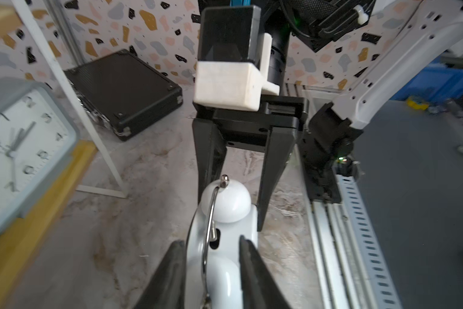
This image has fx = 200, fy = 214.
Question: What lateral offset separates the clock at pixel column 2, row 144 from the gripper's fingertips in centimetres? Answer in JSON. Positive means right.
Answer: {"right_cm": -22}

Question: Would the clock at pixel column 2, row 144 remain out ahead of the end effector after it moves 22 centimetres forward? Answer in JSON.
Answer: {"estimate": false}

